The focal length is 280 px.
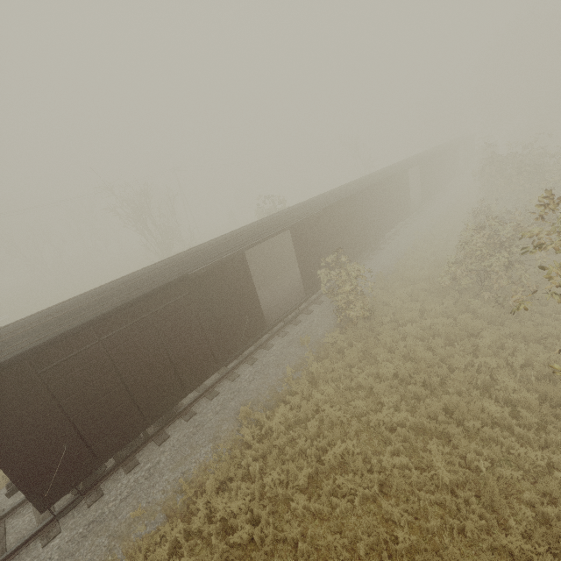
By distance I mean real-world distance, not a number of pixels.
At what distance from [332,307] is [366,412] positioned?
6.49 meters

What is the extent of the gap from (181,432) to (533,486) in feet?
30.7

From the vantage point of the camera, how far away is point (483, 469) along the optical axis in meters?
6.41

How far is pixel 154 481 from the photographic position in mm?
7996

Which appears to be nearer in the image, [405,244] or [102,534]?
[102,534]

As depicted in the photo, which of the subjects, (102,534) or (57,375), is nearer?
(57,375)

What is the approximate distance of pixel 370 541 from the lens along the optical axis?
19.3ft

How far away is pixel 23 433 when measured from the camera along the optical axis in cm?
618

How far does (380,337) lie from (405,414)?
3.89m

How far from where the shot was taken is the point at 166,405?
28.1 ft

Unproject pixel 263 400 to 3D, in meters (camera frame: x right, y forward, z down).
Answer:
(-0.61, 9.99, 4.26)

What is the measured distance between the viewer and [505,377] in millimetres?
8164

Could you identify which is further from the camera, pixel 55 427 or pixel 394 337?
pixel 394 337

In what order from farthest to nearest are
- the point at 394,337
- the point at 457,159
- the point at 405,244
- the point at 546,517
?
the point at 457,159 → the point at 405,244 → the point at 394,337 → the point at 546,517

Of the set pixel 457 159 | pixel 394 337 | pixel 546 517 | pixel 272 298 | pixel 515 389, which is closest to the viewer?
pixel 546 517

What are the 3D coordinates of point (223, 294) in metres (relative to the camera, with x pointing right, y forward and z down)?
(-1.98, 9.84, 0.51)

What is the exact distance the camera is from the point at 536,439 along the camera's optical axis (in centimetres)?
693

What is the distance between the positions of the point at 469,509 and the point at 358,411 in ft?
11.3

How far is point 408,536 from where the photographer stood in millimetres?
5625
